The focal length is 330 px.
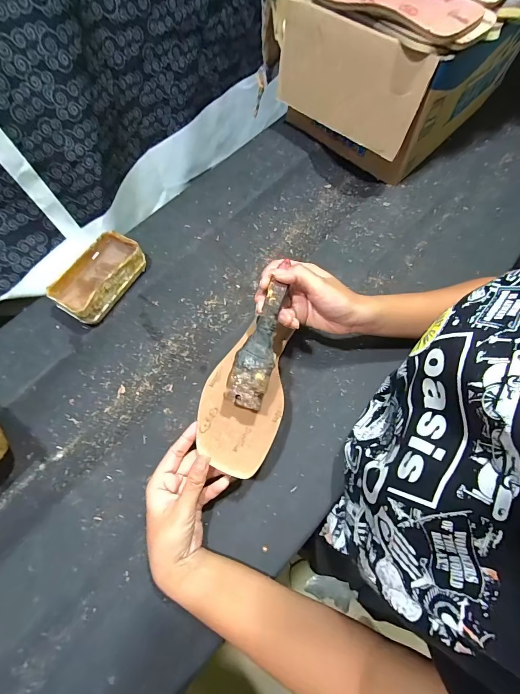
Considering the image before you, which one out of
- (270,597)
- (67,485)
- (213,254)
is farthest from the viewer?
(213,254)

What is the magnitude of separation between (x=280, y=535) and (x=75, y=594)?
21.7 centimetres

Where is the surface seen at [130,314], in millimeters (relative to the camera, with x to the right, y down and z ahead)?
(-183, -45, 468)

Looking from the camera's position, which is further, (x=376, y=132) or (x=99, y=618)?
(x=376, y=132)

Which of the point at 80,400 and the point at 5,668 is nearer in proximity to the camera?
the point at 5,668

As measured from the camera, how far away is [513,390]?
19.9 cm

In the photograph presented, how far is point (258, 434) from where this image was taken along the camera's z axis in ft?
1.109

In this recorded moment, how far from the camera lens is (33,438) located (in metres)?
0.424

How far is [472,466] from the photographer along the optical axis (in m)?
0.202

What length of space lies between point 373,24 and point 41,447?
26.73 inches

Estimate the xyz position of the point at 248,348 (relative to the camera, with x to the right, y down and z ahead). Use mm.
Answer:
(-12, 2, 326)

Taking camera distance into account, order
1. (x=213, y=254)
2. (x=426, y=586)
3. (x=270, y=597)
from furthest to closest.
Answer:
(x=213, y=254), (x=270, y=597), (x=426, y=586)

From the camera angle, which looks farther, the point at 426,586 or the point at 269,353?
the point at 269,353

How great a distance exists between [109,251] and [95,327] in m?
0.112

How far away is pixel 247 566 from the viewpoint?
0.337m

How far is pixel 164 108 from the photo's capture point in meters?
0.608

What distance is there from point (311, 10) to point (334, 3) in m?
0.031

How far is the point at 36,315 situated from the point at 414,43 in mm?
576

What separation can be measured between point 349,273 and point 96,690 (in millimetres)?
538

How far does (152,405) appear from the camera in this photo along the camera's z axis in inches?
16.61

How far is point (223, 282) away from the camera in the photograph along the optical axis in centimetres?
50.5

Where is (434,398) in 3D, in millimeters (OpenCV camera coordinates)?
(130, 38, 248)

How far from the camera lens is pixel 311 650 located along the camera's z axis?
0.278 m
